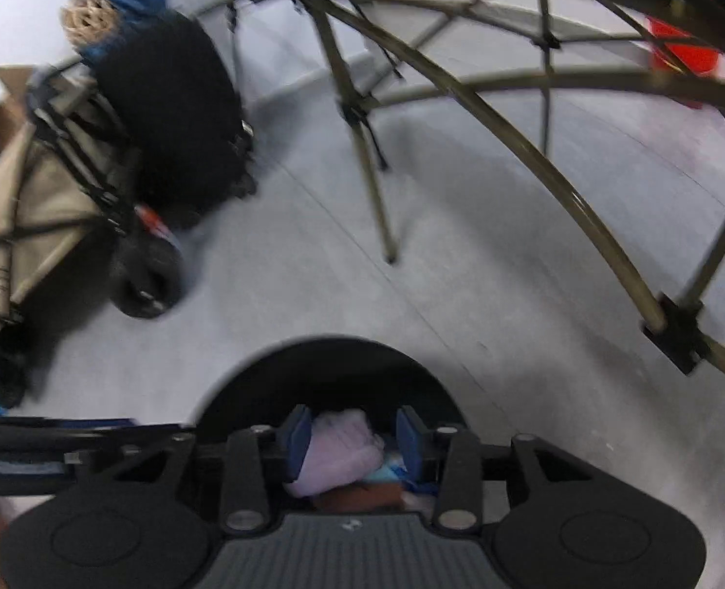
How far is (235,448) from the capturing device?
8.2 centimetres

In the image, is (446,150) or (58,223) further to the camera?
(446,150)

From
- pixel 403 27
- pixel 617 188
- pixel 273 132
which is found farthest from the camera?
pixel 403 27

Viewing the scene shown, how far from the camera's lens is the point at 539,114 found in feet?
2.674

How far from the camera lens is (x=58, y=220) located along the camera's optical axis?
0.508 m

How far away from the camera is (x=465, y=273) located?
58.7 cm

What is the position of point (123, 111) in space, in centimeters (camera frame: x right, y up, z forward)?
(-50.4, 41.0, 58.1)

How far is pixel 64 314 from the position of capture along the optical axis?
35.31 inches

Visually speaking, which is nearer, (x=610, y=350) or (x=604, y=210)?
(x=610, y=350)

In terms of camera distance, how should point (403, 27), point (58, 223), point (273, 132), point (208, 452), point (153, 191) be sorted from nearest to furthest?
point (208, 452), point (58, 223), point (153, 191), point (273, 132), point (403, 27)

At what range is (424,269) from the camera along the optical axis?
61.3 cm

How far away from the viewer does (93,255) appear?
1031 mm

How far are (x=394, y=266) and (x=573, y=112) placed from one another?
2.411 feet

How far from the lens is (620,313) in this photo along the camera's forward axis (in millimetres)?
470

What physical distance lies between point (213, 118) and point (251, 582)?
86.5 cm

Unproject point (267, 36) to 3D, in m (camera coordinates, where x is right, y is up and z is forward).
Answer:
(-0.304, 0.871, 0.952)

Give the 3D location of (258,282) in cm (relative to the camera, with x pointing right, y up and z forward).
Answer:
(-20.6, 2.7, 70.0)

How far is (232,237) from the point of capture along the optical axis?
81.2 centimetres

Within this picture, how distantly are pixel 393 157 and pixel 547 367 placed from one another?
0.591 metres

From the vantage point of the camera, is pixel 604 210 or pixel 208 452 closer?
pixel 208 452

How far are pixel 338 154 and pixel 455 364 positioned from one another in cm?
64.2

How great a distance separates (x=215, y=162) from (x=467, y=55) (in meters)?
1.033

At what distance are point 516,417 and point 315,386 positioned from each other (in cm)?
29.5
